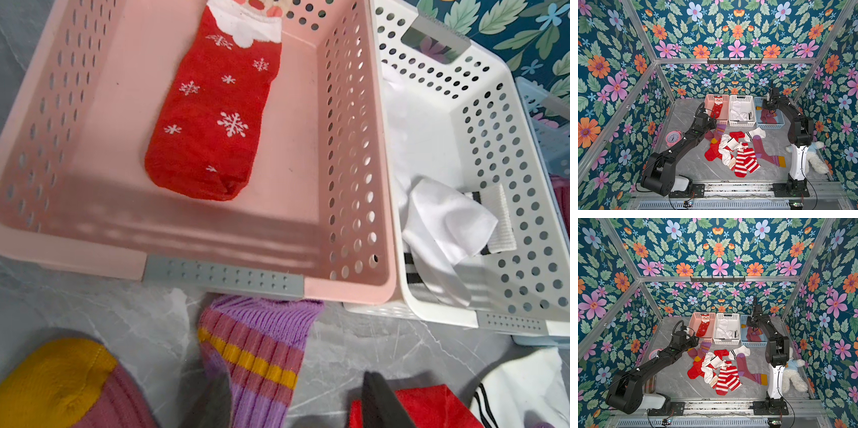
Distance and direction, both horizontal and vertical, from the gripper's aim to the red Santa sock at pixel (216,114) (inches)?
It needs 3 inches to the left and 1 inch up.
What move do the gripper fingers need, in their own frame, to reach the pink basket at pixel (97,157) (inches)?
To get to the pink basket at pixel (97,157): 6 inches to the left, 0 inches up and 6 inches forward.
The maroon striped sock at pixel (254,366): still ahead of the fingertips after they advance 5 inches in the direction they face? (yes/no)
No.
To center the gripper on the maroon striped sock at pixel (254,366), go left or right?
Easy: left.
